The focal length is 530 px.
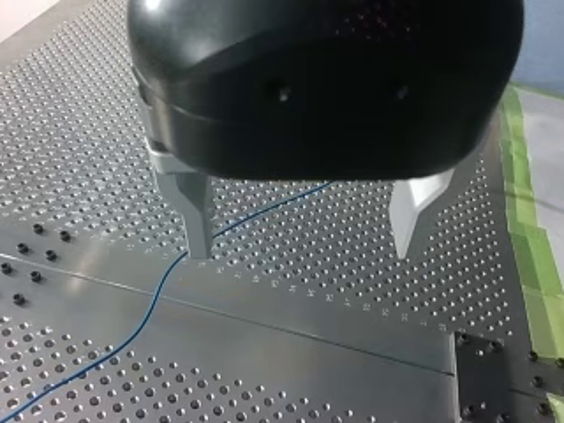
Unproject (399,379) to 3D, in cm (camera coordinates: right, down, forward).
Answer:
(10.9, 15.7, 50.1)

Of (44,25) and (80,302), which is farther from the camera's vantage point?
(44,25)

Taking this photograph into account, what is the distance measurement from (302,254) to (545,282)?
0.288 metres

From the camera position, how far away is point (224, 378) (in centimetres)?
47.0

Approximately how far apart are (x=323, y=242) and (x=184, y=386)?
9.55 inches

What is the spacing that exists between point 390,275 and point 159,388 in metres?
0.282

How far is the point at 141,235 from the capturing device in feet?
1.909

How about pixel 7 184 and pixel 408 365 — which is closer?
pixel 408 365

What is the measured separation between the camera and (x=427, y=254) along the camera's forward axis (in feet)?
2.093

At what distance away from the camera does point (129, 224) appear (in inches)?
23.26

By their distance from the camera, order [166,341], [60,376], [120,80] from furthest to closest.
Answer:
[120,80]
[166,341]
[60,376]

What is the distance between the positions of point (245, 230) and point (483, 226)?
31.0 centimetres

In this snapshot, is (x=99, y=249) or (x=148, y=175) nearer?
(x=99, y=249)

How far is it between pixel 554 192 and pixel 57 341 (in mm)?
685

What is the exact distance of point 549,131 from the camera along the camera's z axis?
3.042 ft

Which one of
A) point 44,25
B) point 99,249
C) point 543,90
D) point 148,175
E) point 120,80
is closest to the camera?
point 99,249

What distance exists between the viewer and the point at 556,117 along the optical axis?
0.970 meters

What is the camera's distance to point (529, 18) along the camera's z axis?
123.0cm

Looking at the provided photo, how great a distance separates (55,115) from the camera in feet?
2.367

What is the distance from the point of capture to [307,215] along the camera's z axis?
65.4cm

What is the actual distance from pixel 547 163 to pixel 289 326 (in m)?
0.550

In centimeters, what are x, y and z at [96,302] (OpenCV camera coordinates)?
(-17.8, 8.7, 50.6)

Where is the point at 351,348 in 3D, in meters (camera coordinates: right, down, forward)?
(0.067, 0.133, 0.519)
